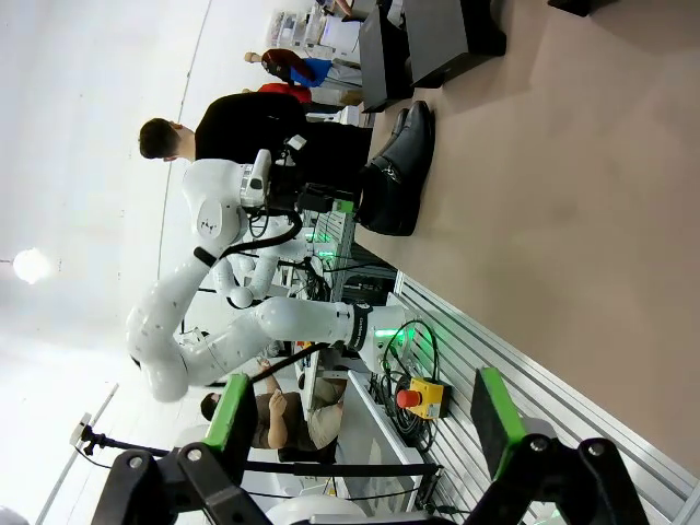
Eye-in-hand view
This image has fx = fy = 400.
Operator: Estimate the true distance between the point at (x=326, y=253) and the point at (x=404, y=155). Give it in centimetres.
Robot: 152 cm
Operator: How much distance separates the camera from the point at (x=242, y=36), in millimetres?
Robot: 4404 mm
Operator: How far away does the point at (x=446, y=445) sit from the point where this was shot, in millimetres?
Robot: 755 mm
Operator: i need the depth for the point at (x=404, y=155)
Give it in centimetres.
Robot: 71 cm
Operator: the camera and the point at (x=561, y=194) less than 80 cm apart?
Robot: yes
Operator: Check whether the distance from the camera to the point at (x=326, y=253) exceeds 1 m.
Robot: yes
